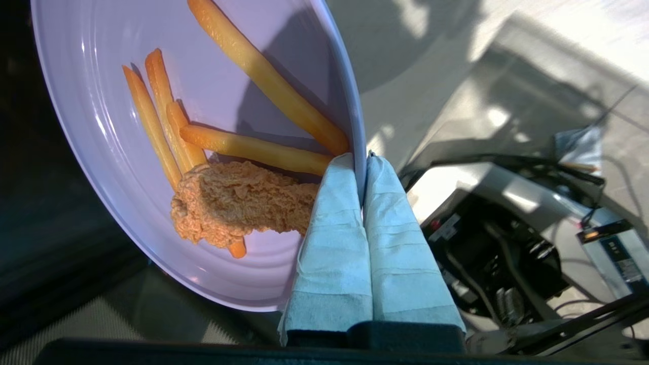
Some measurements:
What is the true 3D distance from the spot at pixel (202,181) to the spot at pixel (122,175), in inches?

Roughly 2.7in

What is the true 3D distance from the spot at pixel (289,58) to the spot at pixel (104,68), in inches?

Roughly 4.7in

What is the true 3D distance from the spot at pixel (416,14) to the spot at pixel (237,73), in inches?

Roughly 6.2in

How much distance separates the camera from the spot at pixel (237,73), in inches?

Roughly 6.3in

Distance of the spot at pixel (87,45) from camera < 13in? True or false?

True

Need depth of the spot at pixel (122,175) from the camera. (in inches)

Roughly 8.0in

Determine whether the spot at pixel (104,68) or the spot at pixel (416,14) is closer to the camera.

The spot at pixel (104,68)

